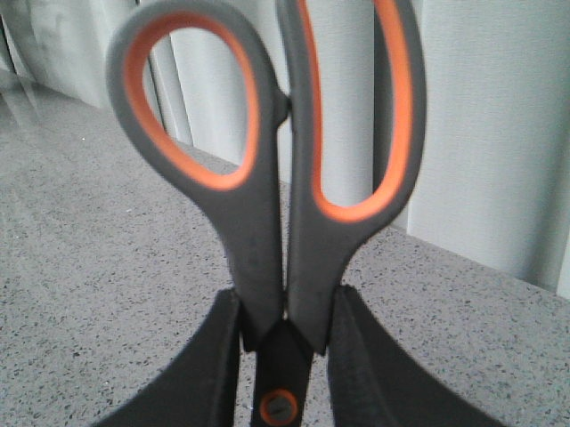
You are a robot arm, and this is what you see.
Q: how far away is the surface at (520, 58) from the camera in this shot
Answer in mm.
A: ~278 millimeters
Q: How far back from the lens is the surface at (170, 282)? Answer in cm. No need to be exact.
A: ~34 centimeters
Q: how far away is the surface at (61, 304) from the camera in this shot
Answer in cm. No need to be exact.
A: ~32 centimeters
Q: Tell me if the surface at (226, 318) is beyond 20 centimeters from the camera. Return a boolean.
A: false
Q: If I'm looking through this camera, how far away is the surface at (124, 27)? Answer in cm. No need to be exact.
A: ~9 centimeters
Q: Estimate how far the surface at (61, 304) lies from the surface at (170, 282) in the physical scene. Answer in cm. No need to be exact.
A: ~8 centimeters
